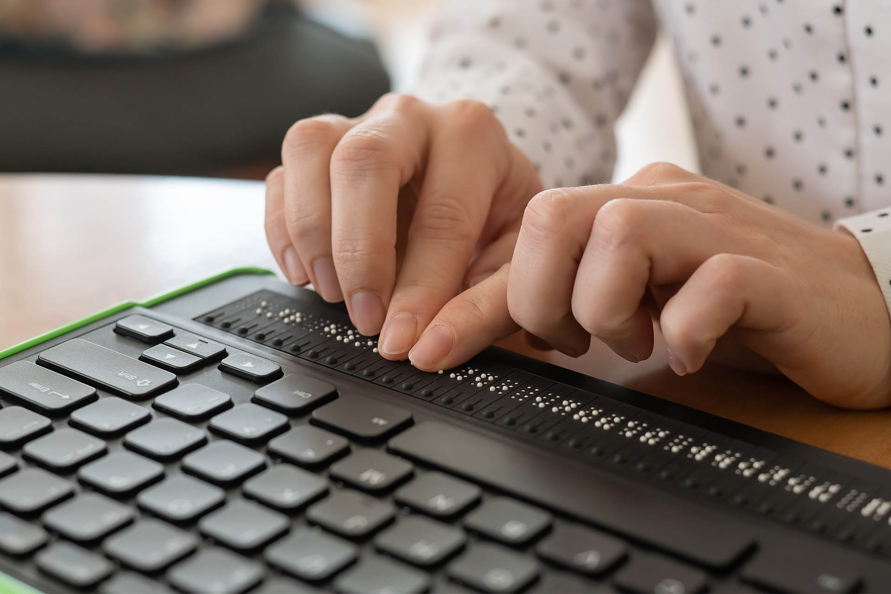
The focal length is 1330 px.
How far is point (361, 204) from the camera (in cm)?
38.5
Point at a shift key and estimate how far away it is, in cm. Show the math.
Position in the image: (107, 369)
Edges: (41, 352), (175, 384)
Size in pixels = √((175 − 41)² + (384 − 352)²) = 138 px
Actual size ≈ 3.6 cm
Depth = focal length × actual size / size in pixels = 1330 × 3.6 / 138 = 34.7 cm
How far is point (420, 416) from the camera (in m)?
0.326
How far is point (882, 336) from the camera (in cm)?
36.4
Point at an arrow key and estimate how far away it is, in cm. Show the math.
Position in the image: (172, 359)
Edges: (143, 352), (203, 364)
Size in pixels = √((203 − 143)² + (364 − 352)²) = 61 px
Actual size ≈ 1.6 cm
Depth = focal length × actual size / size in pixels = 1330 × 1.6 / 61 = 34.9 cm
